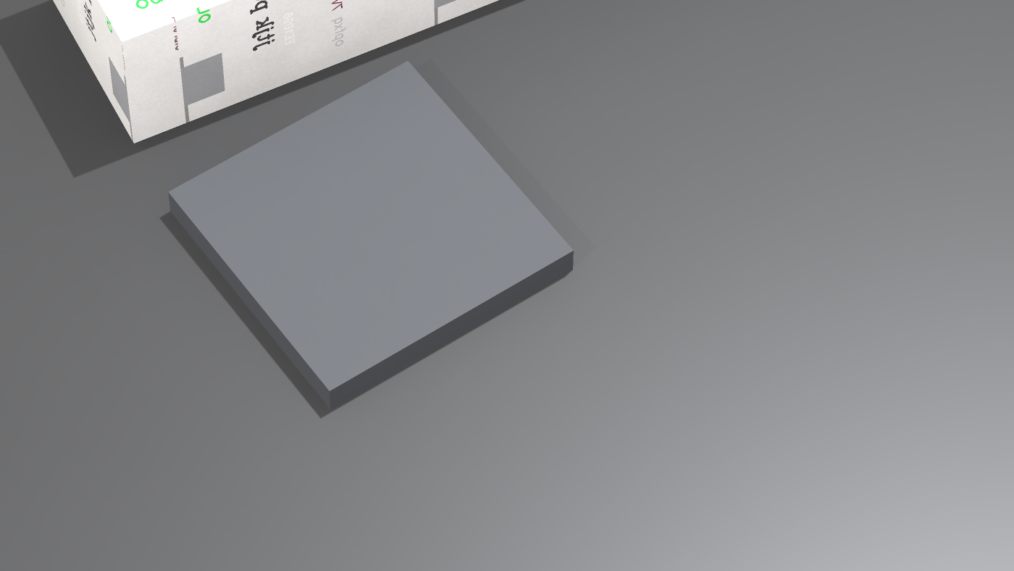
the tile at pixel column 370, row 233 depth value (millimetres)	872
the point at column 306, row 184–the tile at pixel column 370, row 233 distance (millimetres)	20
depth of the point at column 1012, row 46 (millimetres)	913
